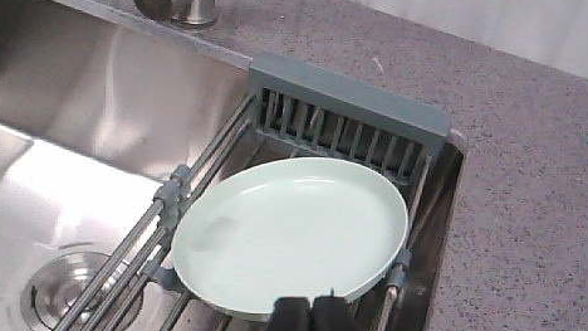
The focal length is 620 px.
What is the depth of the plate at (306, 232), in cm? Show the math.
Physical size ~ 17.8 cm
Edge pixels: (173, 263), (406, 209)
Size in the image = sqrt((406 - 173)**2 + (263 - 209)**2) = 239 px
Depth = focal length * physical size / size in the image = 620 * 17.8 / 239 = 46.2 cm
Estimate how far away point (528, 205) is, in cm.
50.6
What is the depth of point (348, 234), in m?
0.489
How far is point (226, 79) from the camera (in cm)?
60.3
